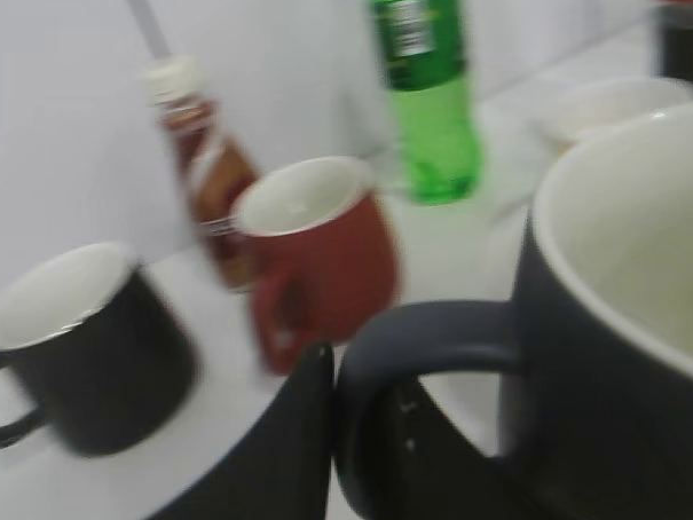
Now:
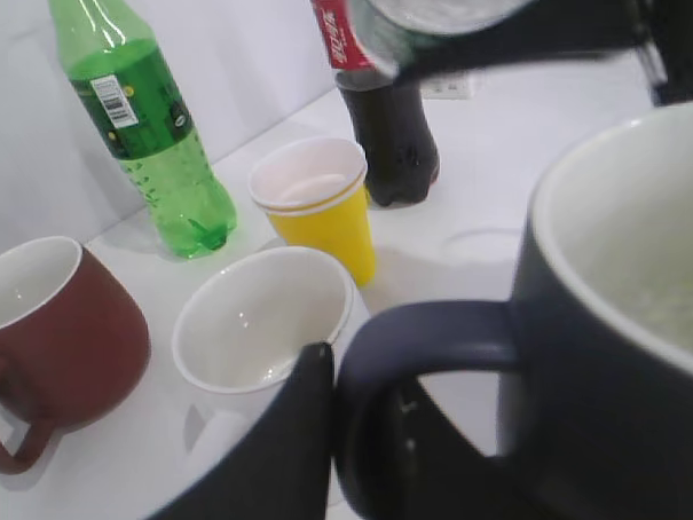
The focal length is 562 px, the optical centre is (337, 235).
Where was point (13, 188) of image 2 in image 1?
[271, 114]
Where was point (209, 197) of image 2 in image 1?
[465, 142]
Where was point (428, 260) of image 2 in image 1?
out of view
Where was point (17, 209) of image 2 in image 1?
[271, 135]
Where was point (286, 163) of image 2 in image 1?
[586, 105]
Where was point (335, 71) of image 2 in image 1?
[654, 5]
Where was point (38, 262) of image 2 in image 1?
[312, 180]
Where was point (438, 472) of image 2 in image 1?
on the gripper
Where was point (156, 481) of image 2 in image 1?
hidden
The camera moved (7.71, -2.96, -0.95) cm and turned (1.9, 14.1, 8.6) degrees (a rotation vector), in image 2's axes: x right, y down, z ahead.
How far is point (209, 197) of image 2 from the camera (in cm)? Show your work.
Same point in image 1: (465, 142)
Lens distortion: small
With the camera's turn undone = (465, 142) rotated by (-1.9, -14.1, -8.6) degrees = (311, 156)
Shift in x = 311 - 209 = 102 px
Pixels from centre = 311 - 337 = -26 px
Depth = (focal length * move right - pixels from centre * move ahead) / shift = (562 * 7.71 - (-26) * (-0.95)) / 102 = (4333.02 - 24.7) / 102 = 4308.32 / 102 = 42.2 cm
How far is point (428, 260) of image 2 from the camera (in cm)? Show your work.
Same point in image 1: out of view, so can't triangulate
Depth ~ 36.5 cm
